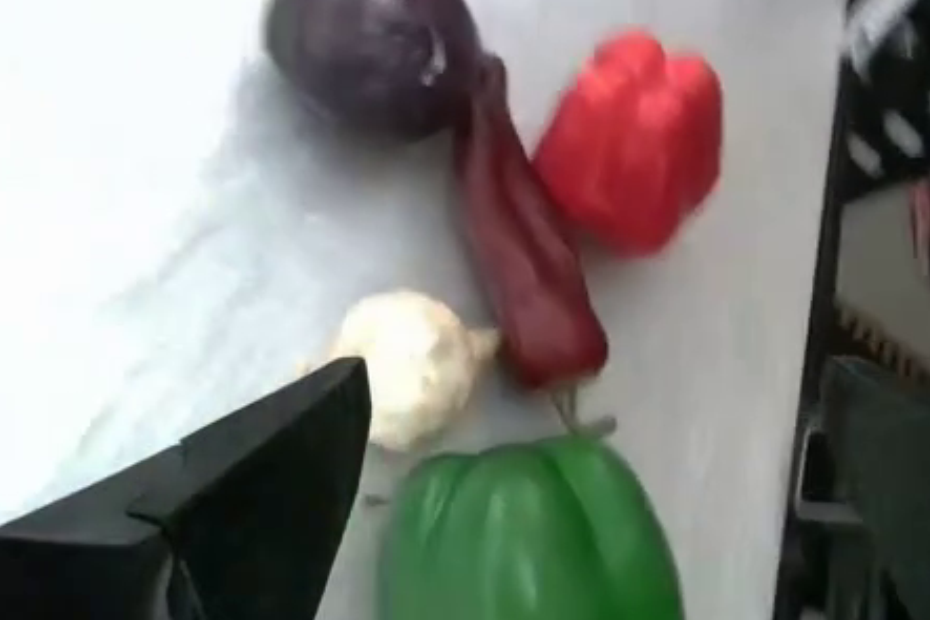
Would a coin placed midway between the white garlic bulb and the red pepper at (632,137) be on the right of the red pepper at (632,137) in the photo?
[1] no [2] yes
[1]

Treating the image as a 2D array with row 0 at the bottom, is the white garlic bulb in a higher-numbered row than the red pepper at (632,137)?
[1] no [2] yes
[1]

If this photo were rotated 90 degrees clockwise, would the red pepper at (632,137) end up below or above the white garlic bulb?
[1] above [2] below
[2]

